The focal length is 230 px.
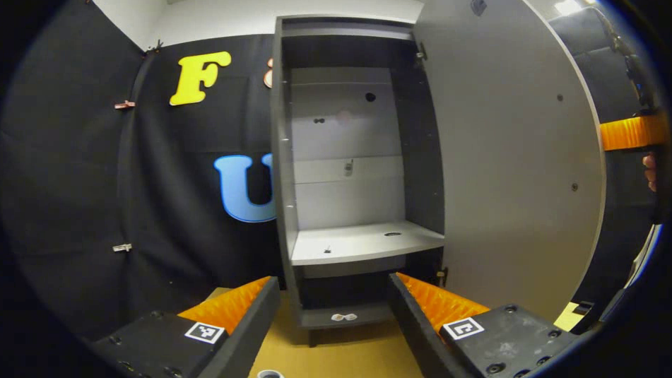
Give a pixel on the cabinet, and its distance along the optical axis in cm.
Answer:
[359,148], 73.8 cm

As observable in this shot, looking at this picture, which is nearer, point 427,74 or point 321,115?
point 427,74

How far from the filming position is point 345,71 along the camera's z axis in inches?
28.12

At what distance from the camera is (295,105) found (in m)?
0.707

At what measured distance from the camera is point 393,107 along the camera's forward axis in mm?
740

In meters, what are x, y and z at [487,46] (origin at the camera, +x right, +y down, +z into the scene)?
(0.269, -0.271, 0.250)

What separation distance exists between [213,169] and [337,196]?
23.22 inches

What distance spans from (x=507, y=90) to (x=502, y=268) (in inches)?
13.18

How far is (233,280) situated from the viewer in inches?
36.70

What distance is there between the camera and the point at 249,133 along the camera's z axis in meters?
0.941

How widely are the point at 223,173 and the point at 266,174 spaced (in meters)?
0.196

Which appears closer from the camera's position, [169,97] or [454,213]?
[454,213]

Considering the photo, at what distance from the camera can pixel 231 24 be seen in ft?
2.980

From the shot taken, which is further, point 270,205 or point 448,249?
point 270,205

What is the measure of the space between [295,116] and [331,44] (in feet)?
0.963

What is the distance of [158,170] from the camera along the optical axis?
0.830 metres

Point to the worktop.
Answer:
(359, 367)

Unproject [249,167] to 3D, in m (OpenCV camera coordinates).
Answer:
(-0.383, -0.106, 0.947)

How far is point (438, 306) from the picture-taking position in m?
0.095
